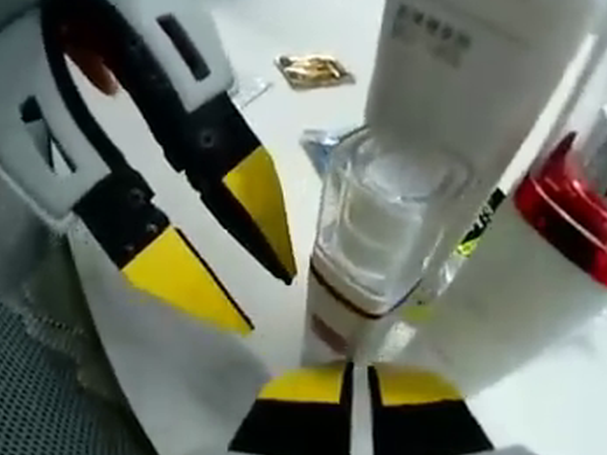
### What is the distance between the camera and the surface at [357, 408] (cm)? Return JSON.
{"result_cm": 15.2}

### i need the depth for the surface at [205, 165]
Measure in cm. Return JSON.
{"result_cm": 11.2}

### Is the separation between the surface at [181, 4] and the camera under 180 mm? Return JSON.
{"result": true}

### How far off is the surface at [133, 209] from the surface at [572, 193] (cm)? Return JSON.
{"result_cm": 11.0}

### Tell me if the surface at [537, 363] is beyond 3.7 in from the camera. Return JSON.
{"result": true}

